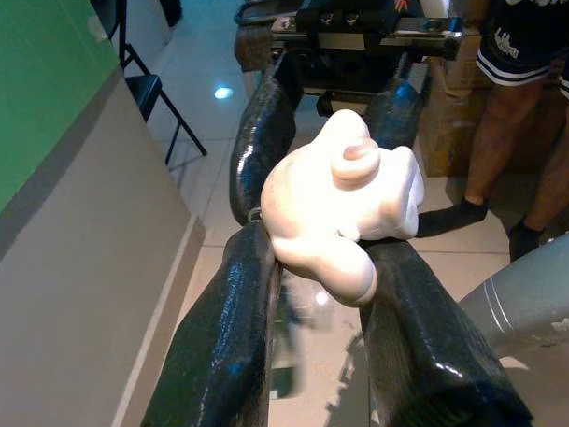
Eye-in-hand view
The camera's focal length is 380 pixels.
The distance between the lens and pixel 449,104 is 103.6 centimetres.
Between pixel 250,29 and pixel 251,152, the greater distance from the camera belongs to pixel 250,29.
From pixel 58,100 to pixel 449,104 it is 93.2 centimetres.
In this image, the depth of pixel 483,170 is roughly 100.7 centimetres.
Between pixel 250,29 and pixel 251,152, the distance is 109.7 centimetres.
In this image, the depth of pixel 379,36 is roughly 14.3 centimetres.
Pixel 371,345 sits 7.9 centimetres from the camera.
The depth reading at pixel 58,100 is 61.9 centimetres.
